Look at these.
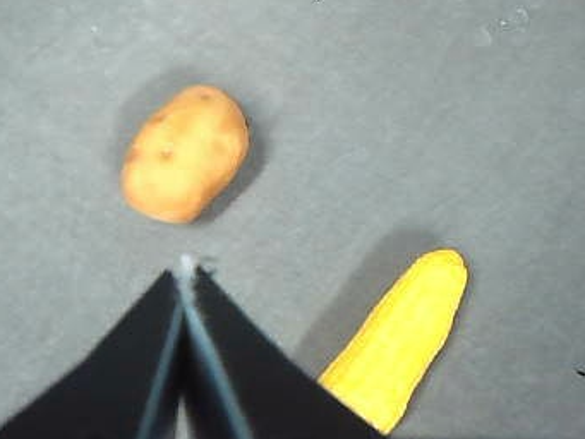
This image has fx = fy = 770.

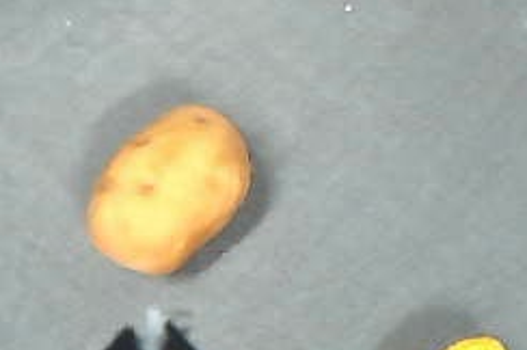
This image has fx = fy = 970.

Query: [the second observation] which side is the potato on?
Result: left
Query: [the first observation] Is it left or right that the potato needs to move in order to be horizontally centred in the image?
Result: right
